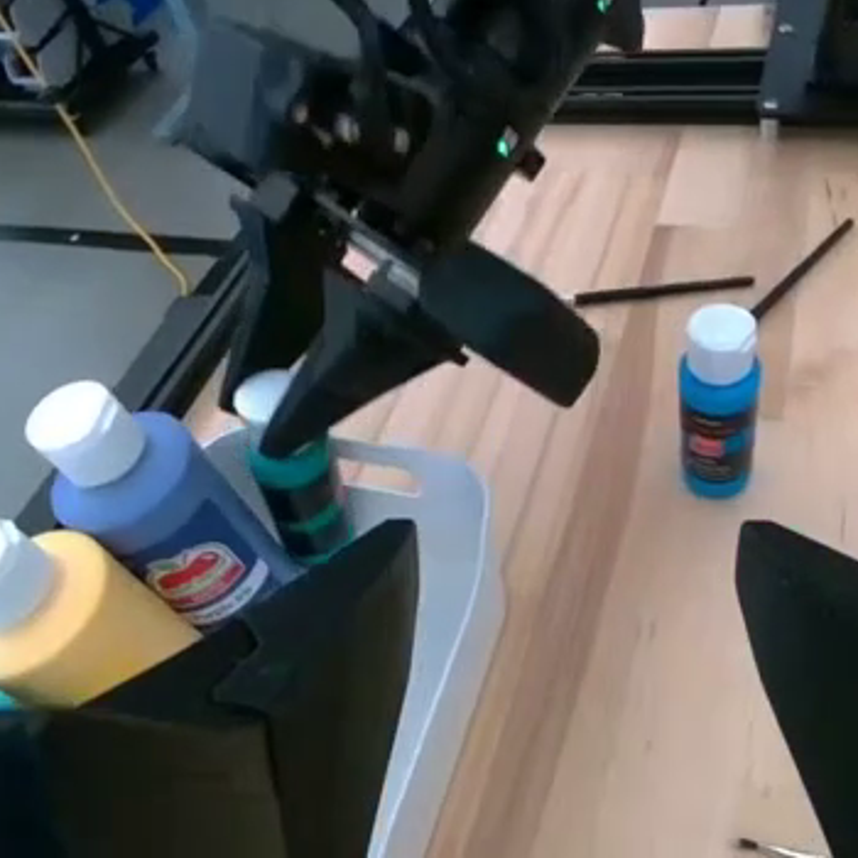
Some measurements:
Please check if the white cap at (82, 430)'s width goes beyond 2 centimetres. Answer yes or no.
Yes.

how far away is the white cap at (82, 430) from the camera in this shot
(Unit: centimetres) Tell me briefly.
The camera is separated from the white cap at (82, 430) by 24.9 centimetres.

